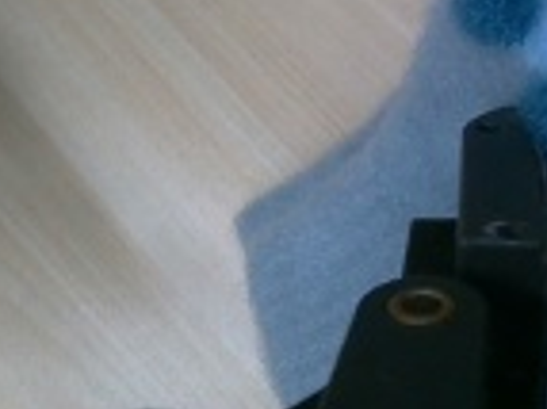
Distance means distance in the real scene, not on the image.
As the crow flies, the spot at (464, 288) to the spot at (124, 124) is 157 millimeters.
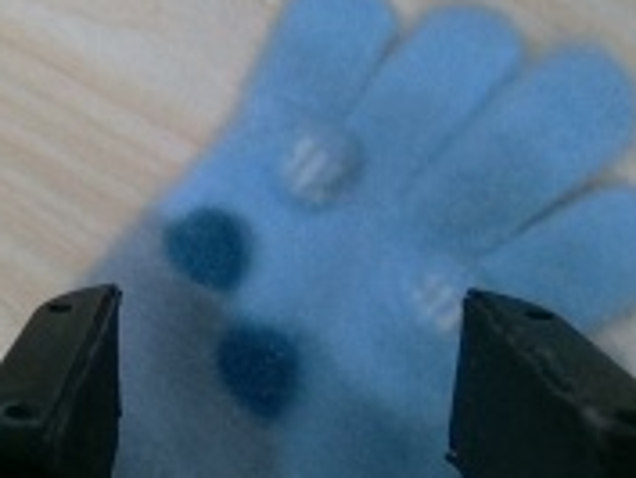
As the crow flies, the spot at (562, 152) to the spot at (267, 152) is 47 millimeters.
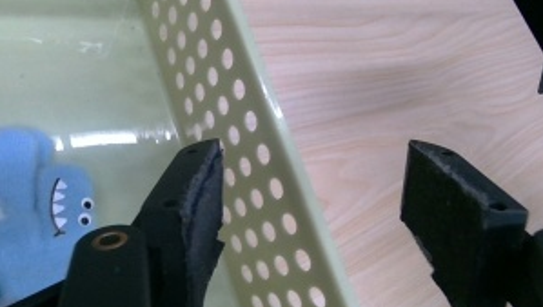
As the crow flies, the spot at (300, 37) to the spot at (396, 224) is 156 millimeters.
